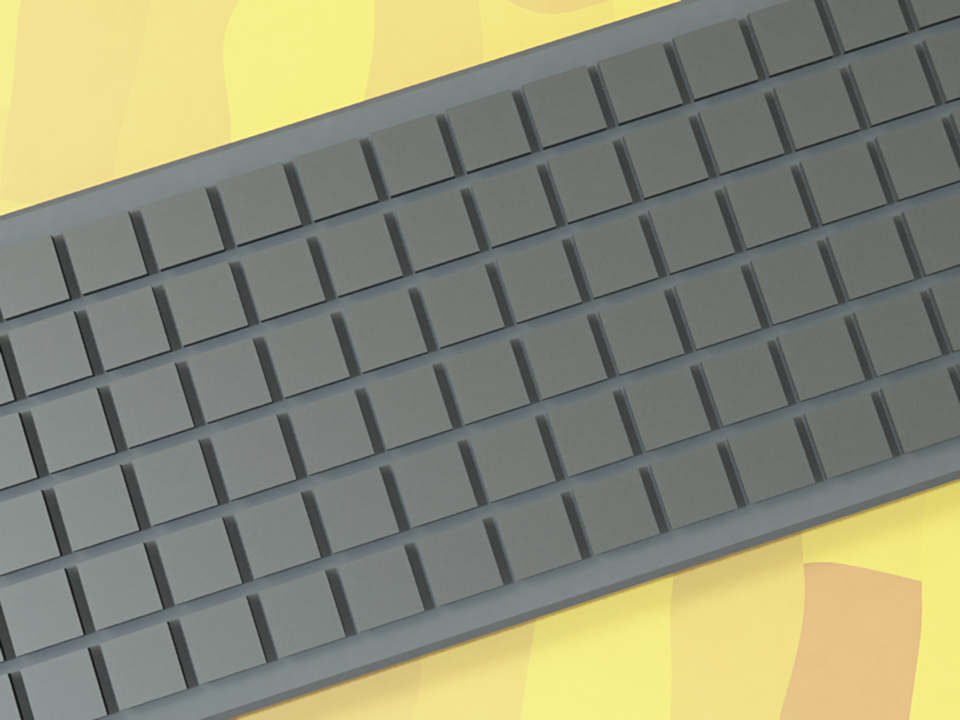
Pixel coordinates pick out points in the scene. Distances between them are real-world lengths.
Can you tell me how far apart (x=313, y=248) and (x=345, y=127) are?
3.0 cm

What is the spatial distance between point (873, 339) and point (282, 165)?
145 millimetres

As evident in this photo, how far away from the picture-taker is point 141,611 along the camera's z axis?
0.438 meters

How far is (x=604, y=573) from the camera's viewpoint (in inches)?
17.41

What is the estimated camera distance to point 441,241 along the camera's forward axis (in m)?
0.450

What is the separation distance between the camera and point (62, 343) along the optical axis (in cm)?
44.6

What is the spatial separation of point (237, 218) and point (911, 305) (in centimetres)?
16.0

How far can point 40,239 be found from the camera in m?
0.450

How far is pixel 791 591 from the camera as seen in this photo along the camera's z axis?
45.5 centimetres

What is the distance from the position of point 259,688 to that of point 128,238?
110mm

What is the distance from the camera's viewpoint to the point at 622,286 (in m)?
0.448

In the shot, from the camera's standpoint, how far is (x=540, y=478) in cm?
44.2

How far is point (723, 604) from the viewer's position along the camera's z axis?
1.493 ft

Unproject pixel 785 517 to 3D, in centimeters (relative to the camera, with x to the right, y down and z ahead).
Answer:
(7.1, 3.7, 44.4)

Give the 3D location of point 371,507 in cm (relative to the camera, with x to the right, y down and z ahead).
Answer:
(-2.5, 3.4, 44.1)

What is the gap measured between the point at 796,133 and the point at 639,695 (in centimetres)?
13.8

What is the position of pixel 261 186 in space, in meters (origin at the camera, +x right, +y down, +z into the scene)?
(-0.052, -0.041, 0.451)

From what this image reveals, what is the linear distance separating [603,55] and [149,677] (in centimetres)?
18.1
